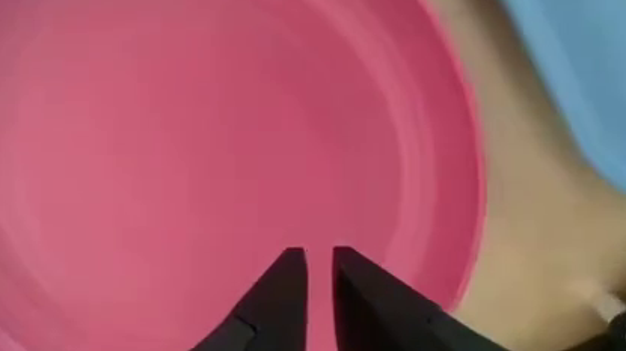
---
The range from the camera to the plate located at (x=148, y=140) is 0.226 m.
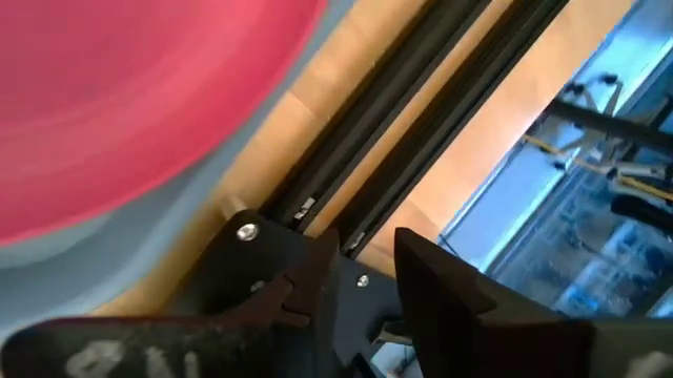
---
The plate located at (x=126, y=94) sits 0.128 m from the camera.
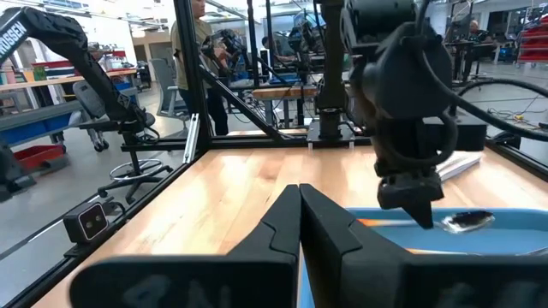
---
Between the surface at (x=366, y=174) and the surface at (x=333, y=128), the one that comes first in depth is the surface at (x=366, y=174).
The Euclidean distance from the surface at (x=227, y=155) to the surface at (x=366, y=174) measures 0.367 m.
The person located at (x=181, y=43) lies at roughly 0.718 m from the camera.
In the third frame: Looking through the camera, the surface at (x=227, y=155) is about 0.756 m away.
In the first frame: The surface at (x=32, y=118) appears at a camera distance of 0.223 m.
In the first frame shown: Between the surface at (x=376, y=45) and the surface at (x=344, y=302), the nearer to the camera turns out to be the surface at (x=344, y=302).
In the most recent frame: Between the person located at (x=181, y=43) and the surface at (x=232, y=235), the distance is 0.534 m.
